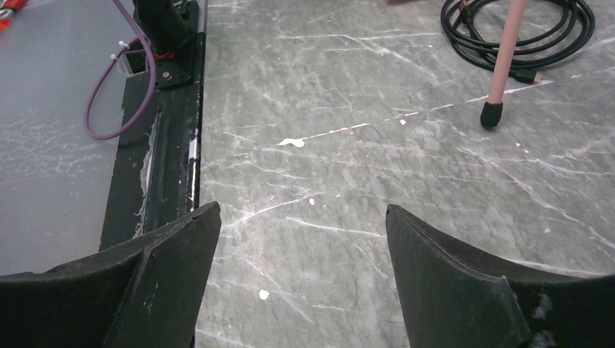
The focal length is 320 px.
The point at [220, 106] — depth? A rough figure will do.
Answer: 44 centimeters.
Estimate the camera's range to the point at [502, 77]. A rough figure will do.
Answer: 31 centimeters.
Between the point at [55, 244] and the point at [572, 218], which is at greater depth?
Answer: The point at [55, 244].
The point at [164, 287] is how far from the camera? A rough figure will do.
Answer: 9 centimeters.
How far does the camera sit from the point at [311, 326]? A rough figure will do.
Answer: 29 centimeters.
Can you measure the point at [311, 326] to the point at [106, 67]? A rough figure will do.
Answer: 53 centimeters.
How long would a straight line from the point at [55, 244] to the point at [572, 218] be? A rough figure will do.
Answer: 57 centimeters.
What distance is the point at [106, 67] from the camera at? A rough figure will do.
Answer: 52 centimeters.
